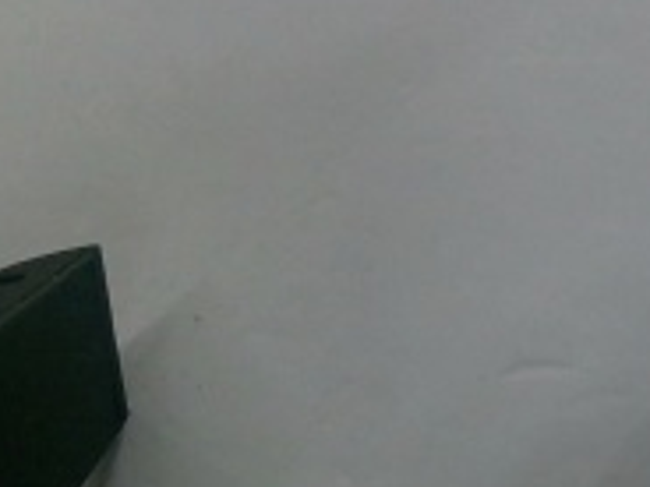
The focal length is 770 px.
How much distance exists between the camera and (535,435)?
93mm

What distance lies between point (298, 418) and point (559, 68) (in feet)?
0.22

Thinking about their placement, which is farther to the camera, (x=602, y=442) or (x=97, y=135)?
(x=97, y=135)

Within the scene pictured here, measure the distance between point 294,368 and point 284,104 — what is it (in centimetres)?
4.3

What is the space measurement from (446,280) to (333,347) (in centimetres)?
1.8

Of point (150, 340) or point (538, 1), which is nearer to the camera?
point (150, 340)

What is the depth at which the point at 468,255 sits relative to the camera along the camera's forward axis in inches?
4.18

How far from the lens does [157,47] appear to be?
12.9 cm

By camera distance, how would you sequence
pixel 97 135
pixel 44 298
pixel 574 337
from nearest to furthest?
pixel 44 298 → pixel 574 337 → pixel 97 135

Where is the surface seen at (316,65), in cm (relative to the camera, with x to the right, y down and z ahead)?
(-0.1, -2.8, 12.5)

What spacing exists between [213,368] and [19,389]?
31 millimetres

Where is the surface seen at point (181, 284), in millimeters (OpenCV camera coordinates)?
(-19, 6, 109)

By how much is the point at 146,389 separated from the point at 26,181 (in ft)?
0.13

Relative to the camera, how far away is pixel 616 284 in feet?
0.33

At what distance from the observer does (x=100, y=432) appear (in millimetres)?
91

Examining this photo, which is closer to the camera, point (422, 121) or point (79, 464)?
point (79, 464)

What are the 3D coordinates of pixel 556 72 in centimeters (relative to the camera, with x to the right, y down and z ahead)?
(3.7, -2.7, 12.0)

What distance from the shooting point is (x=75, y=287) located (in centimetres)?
8.3

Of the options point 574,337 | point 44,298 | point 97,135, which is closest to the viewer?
point 44,298

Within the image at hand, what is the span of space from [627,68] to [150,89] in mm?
75

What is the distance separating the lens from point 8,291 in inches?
3.15

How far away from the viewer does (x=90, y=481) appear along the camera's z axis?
97mm

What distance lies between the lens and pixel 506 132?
115 mm
